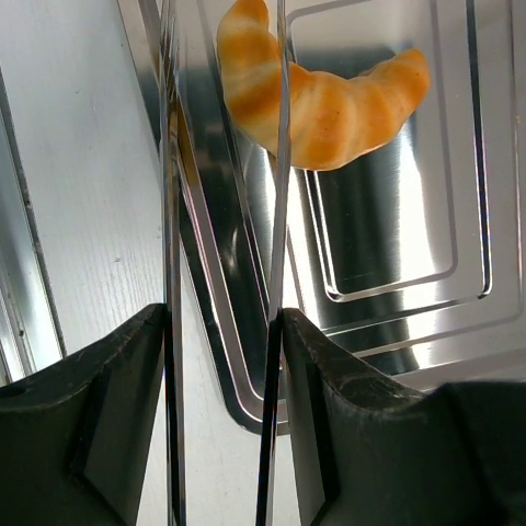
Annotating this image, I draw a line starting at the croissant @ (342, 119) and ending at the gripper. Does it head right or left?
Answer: left
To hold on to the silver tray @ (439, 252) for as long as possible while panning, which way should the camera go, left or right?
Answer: right
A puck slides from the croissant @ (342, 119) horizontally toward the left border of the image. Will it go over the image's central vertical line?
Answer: yes
